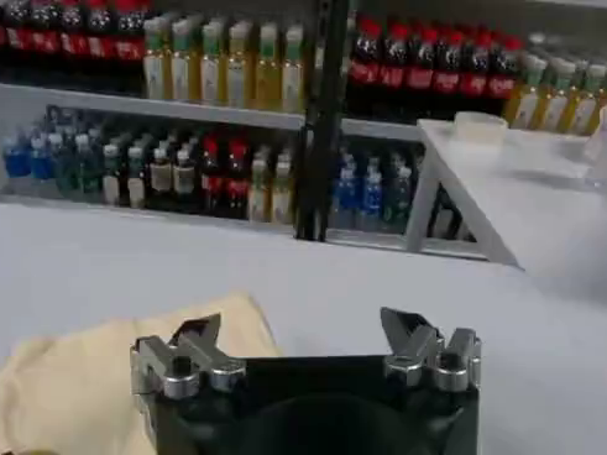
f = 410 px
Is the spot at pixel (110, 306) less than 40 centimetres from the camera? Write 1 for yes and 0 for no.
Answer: 1
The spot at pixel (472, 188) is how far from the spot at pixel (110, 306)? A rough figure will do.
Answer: That's roughly 50 centimetres.
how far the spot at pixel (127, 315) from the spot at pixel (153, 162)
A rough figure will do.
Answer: It's about 95 centimetres.
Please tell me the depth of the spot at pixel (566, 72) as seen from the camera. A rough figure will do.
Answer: The camera is 104 centimetres from the spot at pixel (566, 72).
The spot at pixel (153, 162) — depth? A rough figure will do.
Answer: About 116 centimetres from the camera.
